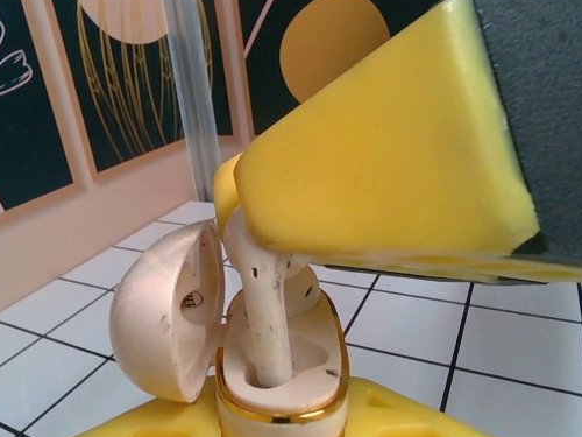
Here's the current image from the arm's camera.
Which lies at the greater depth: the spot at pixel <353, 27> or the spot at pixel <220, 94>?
spot at pixel <220, 94>
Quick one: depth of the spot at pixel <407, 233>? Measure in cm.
6.1
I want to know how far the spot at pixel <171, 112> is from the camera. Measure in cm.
78.4
